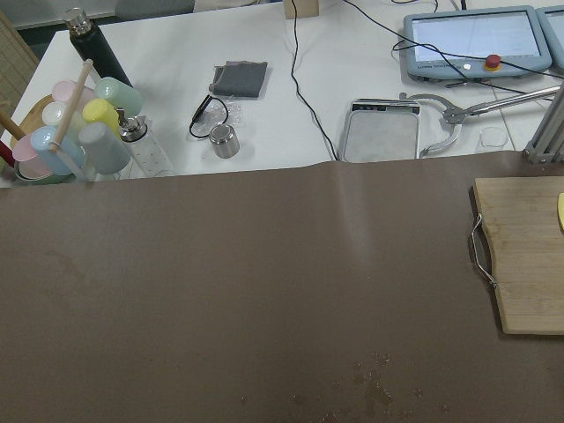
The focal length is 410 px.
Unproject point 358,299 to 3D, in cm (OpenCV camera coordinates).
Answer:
(10.8, 12.2, 58.4)

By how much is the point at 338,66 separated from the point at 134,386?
2.682 ft

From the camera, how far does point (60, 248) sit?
70.6 cm

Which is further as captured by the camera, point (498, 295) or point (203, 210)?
point (203, 210)

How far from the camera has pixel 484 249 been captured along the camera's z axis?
1.943 ft

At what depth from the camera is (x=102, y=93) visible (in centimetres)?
82.3

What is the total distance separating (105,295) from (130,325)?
0.239ft

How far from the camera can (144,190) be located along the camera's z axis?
0.745 m

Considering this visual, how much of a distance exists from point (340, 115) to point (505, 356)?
58.4cm

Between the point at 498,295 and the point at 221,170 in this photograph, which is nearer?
the point at 498,295

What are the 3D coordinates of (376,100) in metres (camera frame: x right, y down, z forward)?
(0.204, -0.244, 0.886)

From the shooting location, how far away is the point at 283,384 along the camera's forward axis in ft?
1.768

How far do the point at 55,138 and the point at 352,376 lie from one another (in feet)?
2.139

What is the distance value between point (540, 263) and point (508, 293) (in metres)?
0.065

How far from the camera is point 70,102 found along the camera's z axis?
80.0 cm

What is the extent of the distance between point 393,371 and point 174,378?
0.295 meters

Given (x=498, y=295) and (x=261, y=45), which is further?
(x=261, y=45)

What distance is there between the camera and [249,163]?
34.67 inches

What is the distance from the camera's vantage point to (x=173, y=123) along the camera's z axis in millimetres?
983

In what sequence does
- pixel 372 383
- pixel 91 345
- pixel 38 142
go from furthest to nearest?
pixel 38 142, pixel 91 345, pixel 372 383

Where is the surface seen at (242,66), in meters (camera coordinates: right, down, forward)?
(-0.100, -0.370, 1.030)

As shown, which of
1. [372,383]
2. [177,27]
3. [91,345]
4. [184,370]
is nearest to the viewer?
[372,383]

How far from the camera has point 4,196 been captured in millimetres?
788
